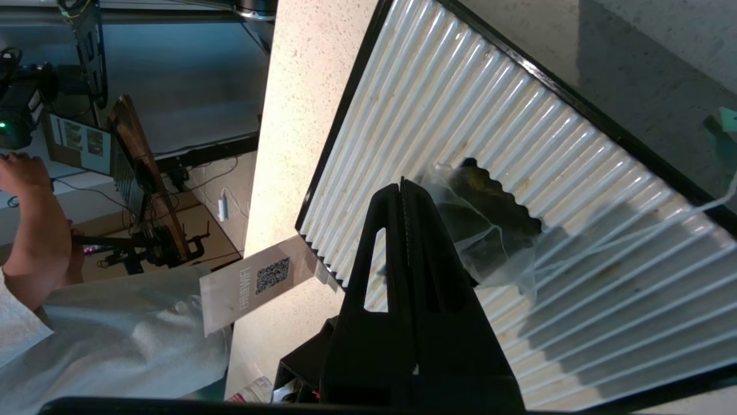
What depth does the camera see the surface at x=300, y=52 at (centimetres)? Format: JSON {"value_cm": 37}
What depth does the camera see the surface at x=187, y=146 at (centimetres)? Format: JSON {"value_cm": 165}
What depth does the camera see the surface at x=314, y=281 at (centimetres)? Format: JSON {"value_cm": 52}
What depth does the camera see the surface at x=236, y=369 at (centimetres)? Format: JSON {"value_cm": 96}
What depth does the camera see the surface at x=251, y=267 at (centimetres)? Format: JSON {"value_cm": 39}
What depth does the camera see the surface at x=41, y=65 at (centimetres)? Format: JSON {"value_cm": 98}
